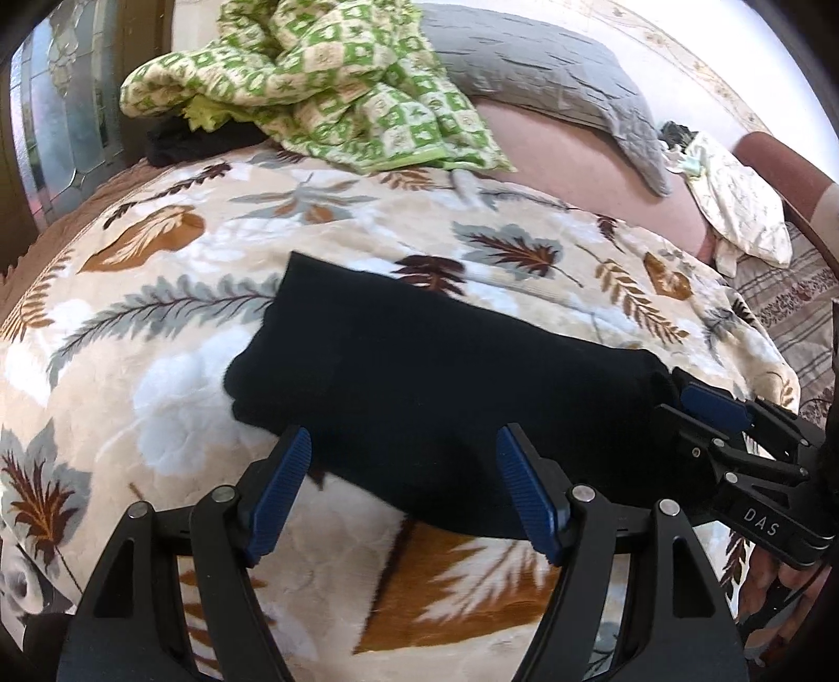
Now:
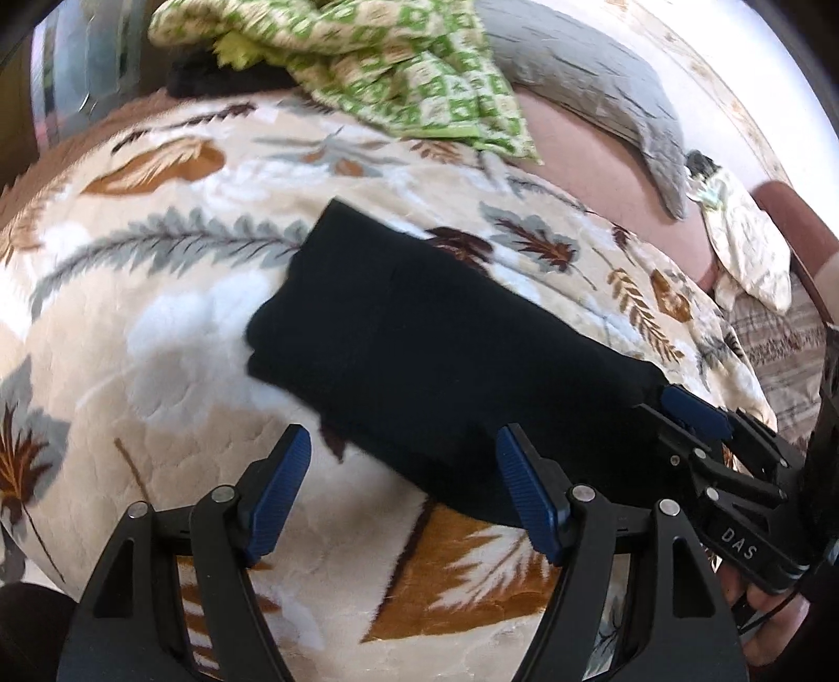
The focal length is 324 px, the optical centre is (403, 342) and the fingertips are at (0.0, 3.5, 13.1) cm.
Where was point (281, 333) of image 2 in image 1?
[254, 381]
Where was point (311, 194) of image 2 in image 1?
[283, 247]
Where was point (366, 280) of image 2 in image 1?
[327, 323]
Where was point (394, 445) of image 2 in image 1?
[370, 471]
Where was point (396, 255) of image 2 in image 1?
[357, 294]
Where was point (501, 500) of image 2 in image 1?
[486, 511]
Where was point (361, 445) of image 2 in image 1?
[338, 474]
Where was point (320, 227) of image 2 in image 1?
[287, 279]
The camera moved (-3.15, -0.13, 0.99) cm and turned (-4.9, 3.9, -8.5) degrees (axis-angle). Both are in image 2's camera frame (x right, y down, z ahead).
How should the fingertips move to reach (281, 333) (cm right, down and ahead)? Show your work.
In image 1: (254, 381)
Lens distortion: too large to triangulate
Depth ~ 12.9 cm
Right of the camera ~ -5.1 cm
Down from the camera ~ -0.4 cm
From the fingertips = (right, down, depth) - fingertips = (-5.1, -0.4, 12.9) - (0.0, 3.5, 13.1) = (-5.1, -3.9, -0.2) cm
Would closing now pinch that exact spot? no
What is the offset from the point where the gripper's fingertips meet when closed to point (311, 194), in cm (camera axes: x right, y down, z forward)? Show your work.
In image 1: (283, 247)
Lens distortion: noticeable, but triangulation still works here
Without the rotation = (283, 247) rotated by (4.9, -3.9, 8.5) degrees = (272, 193)
Shift in x = 272 - 311 = -39 px
Pixels from centre = 272 - 403 = -131 px
Depth = (focal length * move right - pixels from centre * move ahead) / shift = (324 * (-3.15) - (-131) * 0.99) / (-39) = (-1020.6 - (-129.69)) / (-39) = -890.91 / (-39) = 22.8 cm
Right of the camera ~ -7.2 cm
Down from the camera ~ -11.6 cm
From the fingertips = (right, down, depth) - fingertips = (-7.2, -11.6, 22.8) - (0.0, 3.5, 13.1) = (-7.2, -15.1, 9.7) cm
Would closing now pinch that exact spot? no
